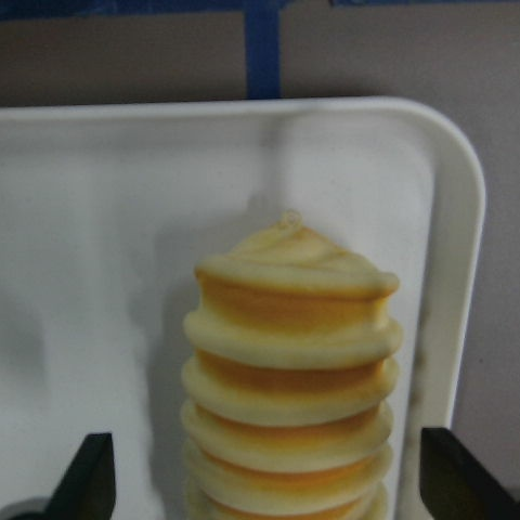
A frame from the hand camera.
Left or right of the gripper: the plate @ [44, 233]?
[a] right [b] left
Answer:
[b] left
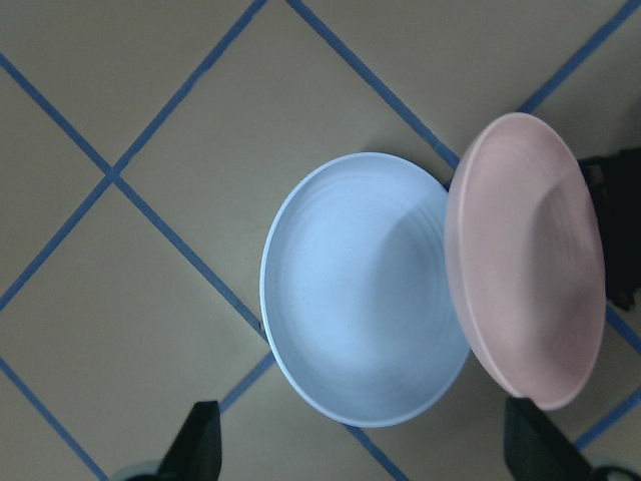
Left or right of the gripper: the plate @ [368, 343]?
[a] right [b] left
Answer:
[a] right
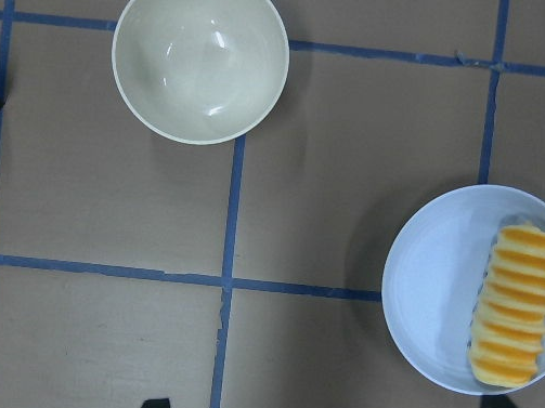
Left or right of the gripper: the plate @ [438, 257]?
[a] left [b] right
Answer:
[b] right
